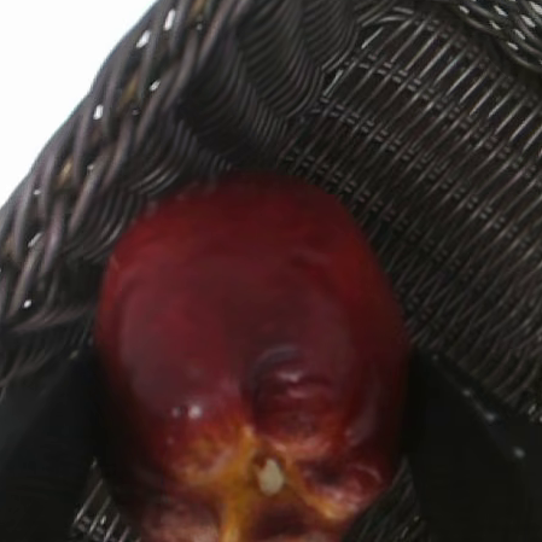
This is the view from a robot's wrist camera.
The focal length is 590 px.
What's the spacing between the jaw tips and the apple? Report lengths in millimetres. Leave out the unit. 29
